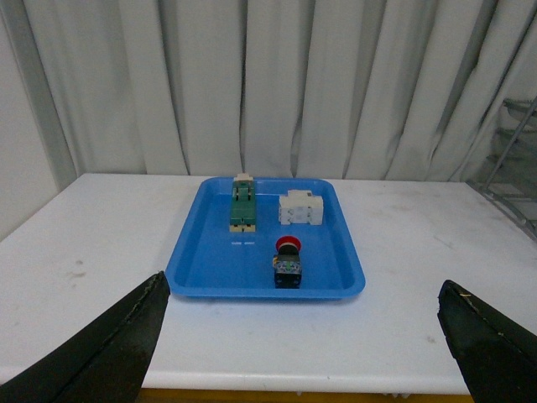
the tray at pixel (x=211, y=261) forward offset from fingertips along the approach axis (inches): 12.4
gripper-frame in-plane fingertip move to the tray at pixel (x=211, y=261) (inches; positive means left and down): [+3.7, +9.9]
